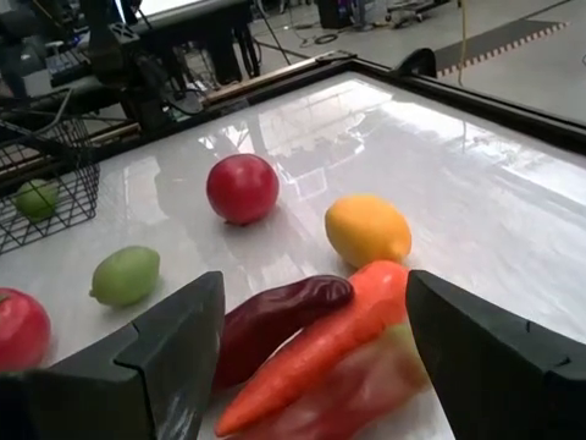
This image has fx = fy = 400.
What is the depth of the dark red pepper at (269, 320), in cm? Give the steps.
Actual size: about 3.2 cm
Edges: (252, 297), (285, 340)
Size in pixels = sqrt((285 - 252)^2 + (340 - 297)^2) = 54 px
Distance from the camera = focal length * actual size / size in pixels = 400 * 3.2 / 54 = 23.7 cm
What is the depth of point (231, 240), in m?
0.38
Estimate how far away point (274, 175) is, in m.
0.39
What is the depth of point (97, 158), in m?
0.66
